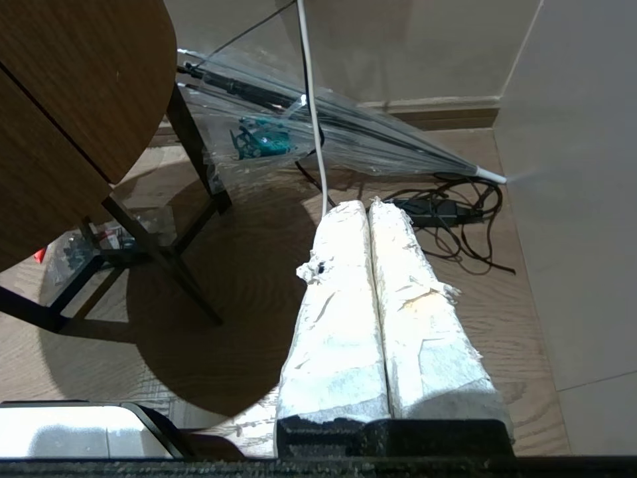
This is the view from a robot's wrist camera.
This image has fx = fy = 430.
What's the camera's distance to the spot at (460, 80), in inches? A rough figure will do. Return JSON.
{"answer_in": 29}

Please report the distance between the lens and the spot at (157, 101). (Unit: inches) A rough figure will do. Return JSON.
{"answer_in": 13}

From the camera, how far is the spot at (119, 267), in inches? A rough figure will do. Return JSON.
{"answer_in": 30}

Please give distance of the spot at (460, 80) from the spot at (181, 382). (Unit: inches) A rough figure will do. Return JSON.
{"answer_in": 28}

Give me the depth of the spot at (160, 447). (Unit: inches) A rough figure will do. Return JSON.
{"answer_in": 16}

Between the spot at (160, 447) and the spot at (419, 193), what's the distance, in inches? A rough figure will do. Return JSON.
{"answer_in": 23}

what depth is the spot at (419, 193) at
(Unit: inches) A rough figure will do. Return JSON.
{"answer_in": 31}

